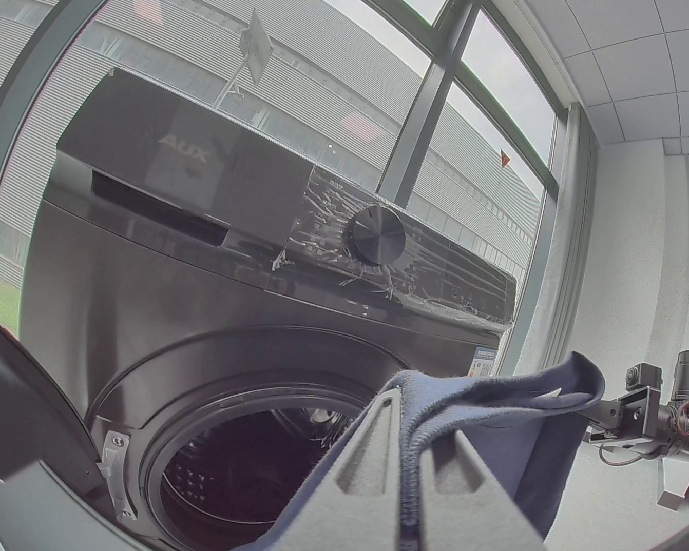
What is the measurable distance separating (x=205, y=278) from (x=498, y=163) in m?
1.805

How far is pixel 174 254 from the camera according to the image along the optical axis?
20.4 cm

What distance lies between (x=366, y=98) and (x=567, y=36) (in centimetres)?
174.7

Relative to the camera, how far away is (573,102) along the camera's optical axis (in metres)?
1.542

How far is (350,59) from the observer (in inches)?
37.74

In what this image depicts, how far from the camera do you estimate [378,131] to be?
108.6cm

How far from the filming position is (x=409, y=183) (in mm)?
1030

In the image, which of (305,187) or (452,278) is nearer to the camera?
(305,187)

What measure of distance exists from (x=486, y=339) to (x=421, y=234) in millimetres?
213

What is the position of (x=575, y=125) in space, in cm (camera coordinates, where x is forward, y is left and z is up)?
(156.5, -199.5, 133.7)

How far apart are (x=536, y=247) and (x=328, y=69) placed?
191.3 centimetres

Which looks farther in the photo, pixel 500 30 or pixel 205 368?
pixel 500 30

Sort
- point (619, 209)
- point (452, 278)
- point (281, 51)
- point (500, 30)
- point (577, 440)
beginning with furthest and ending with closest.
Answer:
point (619, 209), point (500, 30), point (281, 51), point (452, 278), point (577, 440)

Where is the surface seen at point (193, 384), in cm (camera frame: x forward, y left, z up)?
(22.9, 14.1, -10.0)

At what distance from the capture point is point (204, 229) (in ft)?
0.685

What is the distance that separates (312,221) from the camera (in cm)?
23.9

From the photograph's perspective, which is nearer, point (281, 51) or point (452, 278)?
point (452, 278)

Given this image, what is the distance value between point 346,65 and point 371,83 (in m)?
0.144

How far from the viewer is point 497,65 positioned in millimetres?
1283

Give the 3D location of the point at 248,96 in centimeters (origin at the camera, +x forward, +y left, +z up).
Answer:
(84.4, 37.6, 63.3)

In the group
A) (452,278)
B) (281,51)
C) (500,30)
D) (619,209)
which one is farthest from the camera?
(619,209)

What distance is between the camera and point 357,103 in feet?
3.341

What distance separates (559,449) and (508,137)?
1.885m
